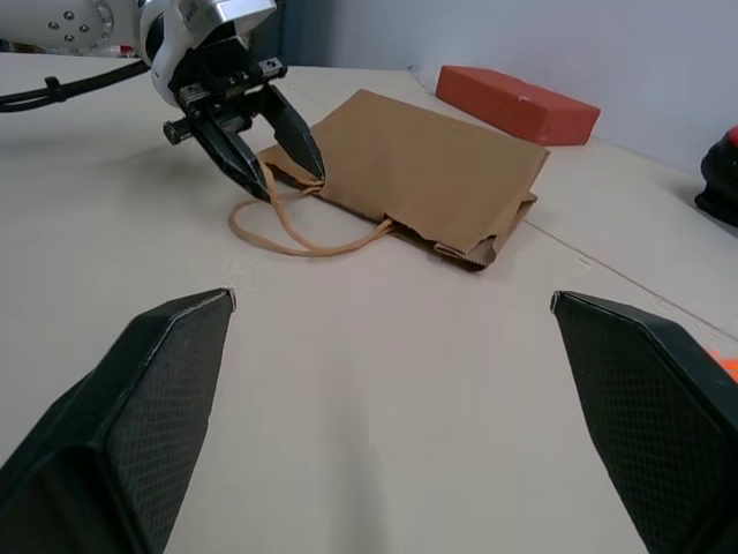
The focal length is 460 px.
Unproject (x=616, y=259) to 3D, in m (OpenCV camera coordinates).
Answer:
(0.196, -0.013, 0.349)

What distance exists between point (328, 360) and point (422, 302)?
7.4 cm

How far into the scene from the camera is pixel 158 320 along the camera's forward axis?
0.239 ft

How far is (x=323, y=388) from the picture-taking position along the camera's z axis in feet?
0.653

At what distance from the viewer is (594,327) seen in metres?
0.084

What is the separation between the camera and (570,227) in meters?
0.387

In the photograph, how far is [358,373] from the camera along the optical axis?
0.688 feet

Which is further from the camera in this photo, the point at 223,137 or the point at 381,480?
the point at 223,137

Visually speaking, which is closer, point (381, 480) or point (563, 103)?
point (381, 480)

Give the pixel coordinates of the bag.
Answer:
[428, 163]

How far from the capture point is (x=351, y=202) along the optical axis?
331 millimetres

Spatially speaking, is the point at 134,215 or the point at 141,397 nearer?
the point at 141,397

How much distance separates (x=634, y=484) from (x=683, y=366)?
0.86 inches

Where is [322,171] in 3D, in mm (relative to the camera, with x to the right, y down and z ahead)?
(-27, -71, 306)

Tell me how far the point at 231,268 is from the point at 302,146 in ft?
0.334

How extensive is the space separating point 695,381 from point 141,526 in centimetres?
7.8

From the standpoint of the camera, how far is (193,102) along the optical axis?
279 mm

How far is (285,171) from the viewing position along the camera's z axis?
13.68 inches
